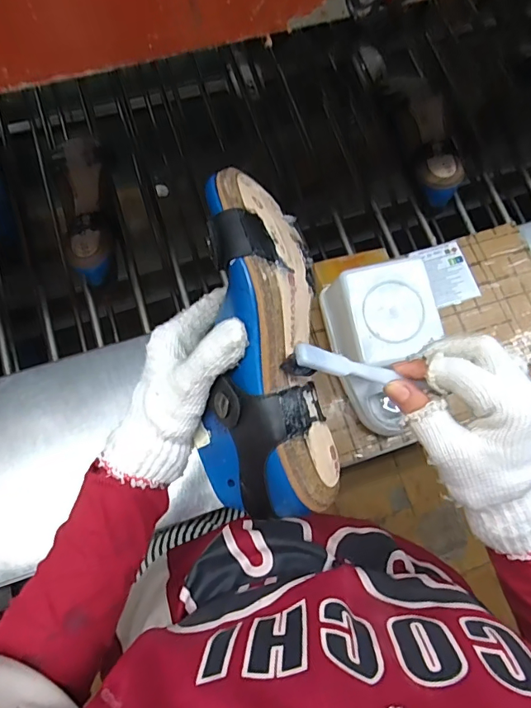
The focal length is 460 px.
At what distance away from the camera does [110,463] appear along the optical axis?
1.020 feet

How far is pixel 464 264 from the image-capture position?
0.639m

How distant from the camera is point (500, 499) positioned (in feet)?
0.916

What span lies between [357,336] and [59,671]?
0.368 metres

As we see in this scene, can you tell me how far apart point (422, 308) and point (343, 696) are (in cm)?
37.5

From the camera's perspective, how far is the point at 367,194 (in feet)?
3.522

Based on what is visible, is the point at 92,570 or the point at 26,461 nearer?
the point at 92,570

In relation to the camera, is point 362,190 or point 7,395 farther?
point 362,190

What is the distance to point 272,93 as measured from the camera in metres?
1.002

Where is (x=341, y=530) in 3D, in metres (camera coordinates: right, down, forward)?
(0.069, 0.160, 0.419)

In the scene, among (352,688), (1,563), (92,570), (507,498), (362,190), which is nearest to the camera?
(352,688)

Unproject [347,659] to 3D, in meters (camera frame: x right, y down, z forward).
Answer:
(0.038, 0.141, 0.213)

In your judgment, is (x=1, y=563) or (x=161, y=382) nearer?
(x=161, y=382)

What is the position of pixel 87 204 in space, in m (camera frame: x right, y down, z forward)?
(-0.244, -0.205, 0.629)

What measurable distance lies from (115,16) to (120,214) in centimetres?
26.9

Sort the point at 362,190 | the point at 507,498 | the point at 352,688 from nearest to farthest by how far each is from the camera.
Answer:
the point at 352,688
the point at 507,498
the point at 362,190

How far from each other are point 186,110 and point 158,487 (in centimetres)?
71.9

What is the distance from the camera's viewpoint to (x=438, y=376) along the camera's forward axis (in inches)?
11.28

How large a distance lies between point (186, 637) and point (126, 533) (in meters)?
0.088

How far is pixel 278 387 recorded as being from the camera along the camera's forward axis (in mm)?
276

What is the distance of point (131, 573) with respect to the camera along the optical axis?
1.080ft

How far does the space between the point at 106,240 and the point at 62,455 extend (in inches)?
11.56

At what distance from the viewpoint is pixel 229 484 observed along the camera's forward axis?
322mm
